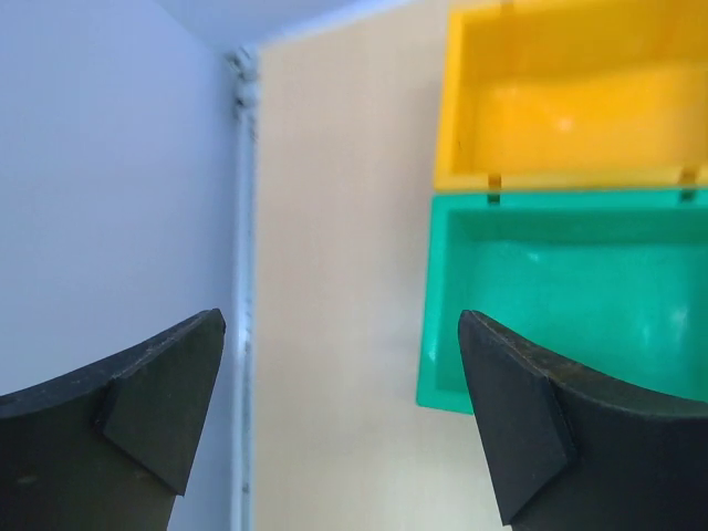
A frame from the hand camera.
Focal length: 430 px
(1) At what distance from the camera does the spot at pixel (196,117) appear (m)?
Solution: 0.412
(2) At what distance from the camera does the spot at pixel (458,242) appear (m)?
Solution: 0.276
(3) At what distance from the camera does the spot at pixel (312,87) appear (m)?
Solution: 0.412
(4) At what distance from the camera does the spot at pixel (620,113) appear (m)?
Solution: 0.299
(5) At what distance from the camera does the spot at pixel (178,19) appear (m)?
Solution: 0.396
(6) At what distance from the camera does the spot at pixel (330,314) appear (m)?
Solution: 0.361
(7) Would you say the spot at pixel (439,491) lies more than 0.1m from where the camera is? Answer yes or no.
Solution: Yes.
